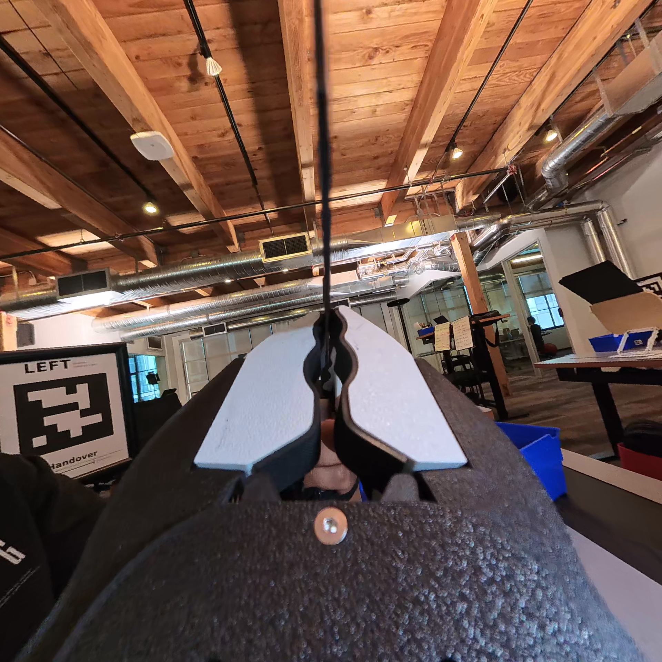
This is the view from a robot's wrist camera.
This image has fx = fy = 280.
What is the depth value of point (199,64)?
2.115 m.
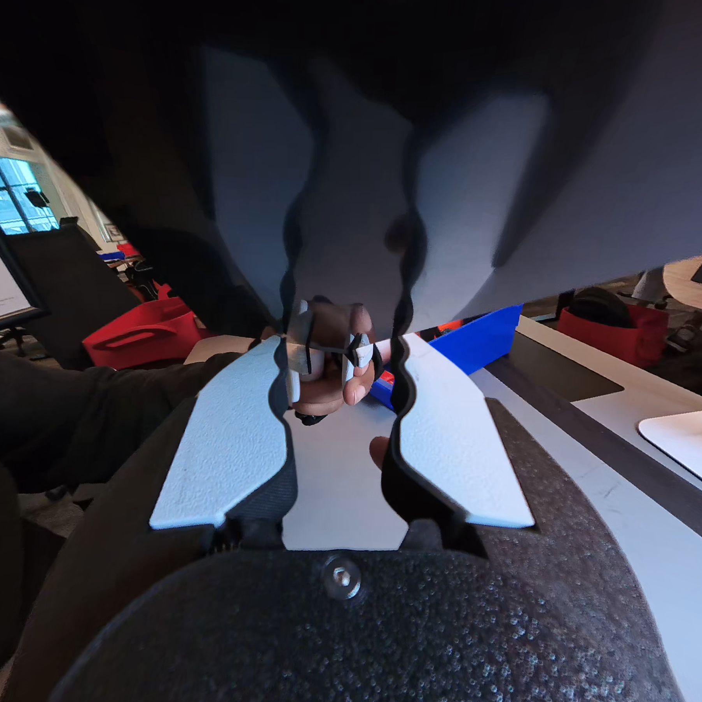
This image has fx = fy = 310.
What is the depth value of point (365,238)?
0.060 m.
